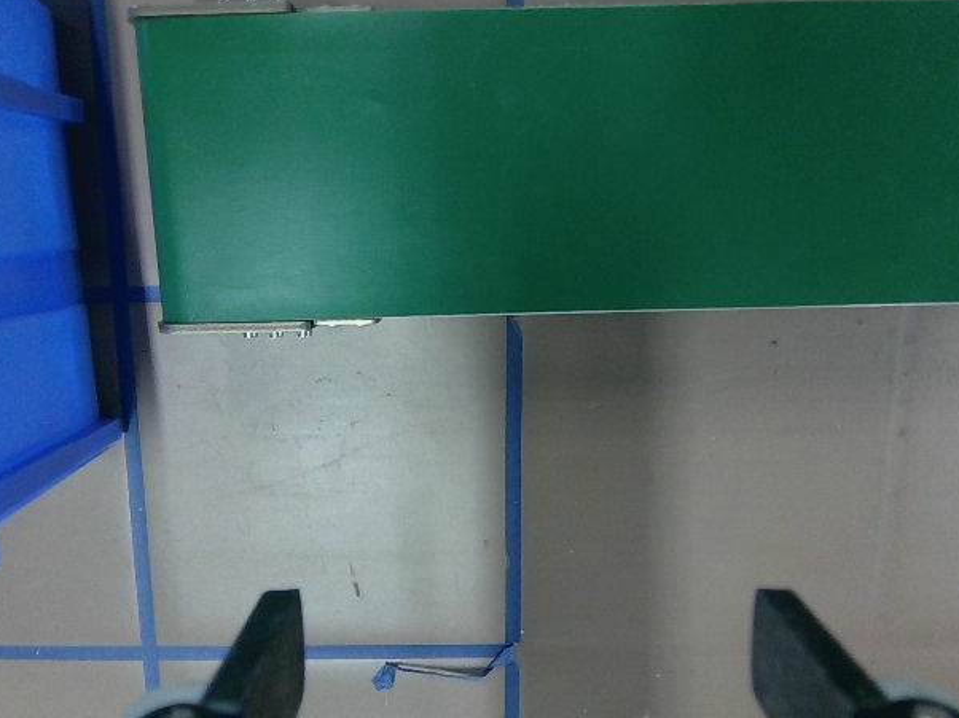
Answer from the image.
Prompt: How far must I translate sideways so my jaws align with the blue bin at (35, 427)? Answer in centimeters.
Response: Left 24.7 cm

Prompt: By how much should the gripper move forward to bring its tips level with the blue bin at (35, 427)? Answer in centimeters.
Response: 22.6 cm

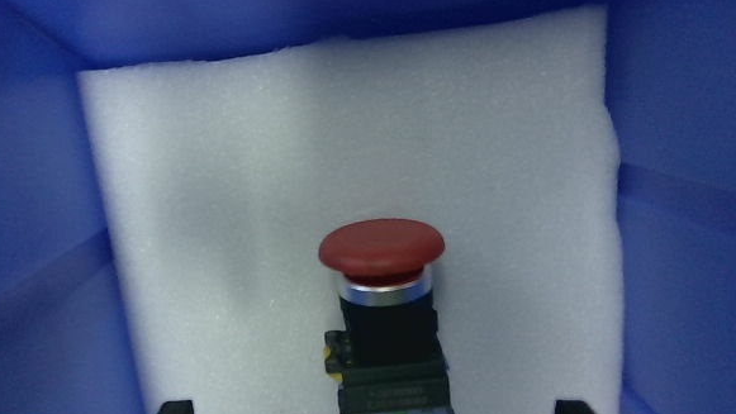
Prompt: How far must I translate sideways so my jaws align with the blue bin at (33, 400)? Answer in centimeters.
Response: Left 8.9 cm

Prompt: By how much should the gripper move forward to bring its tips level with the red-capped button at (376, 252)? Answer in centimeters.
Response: 1.3 cm

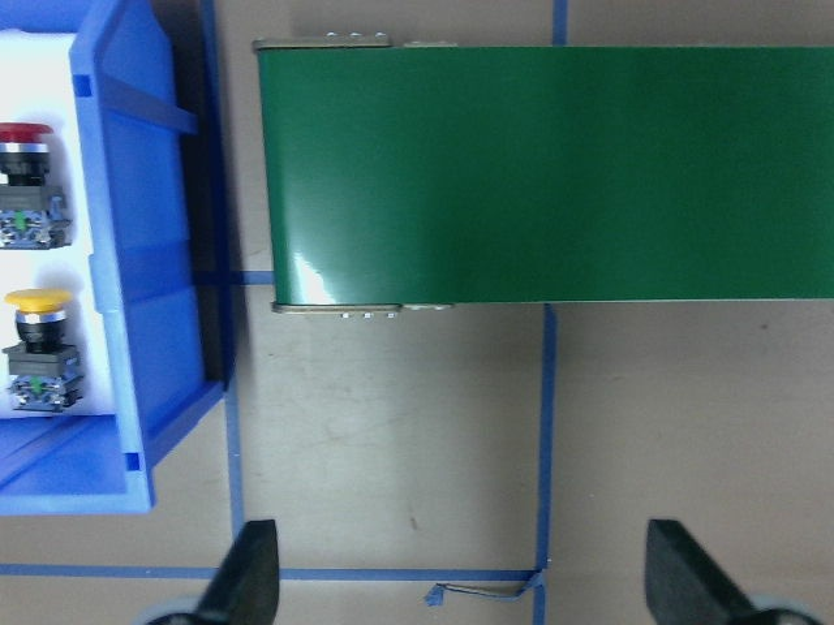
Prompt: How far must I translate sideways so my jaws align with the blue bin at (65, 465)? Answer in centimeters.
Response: Left 22.4 cm

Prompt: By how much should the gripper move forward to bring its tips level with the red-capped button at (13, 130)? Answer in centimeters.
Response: 21.6 cm

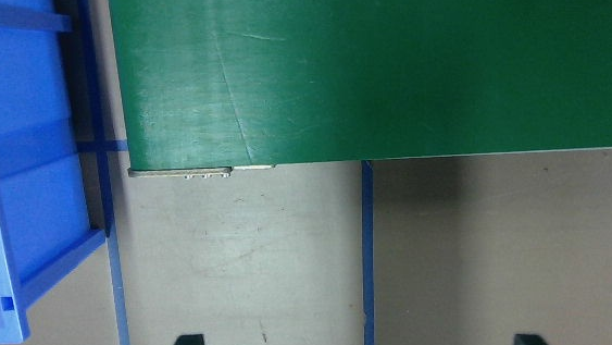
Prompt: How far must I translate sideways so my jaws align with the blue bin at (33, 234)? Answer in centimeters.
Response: Left 23.2 cm

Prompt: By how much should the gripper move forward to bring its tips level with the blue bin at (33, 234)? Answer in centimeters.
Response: 21.3 cm

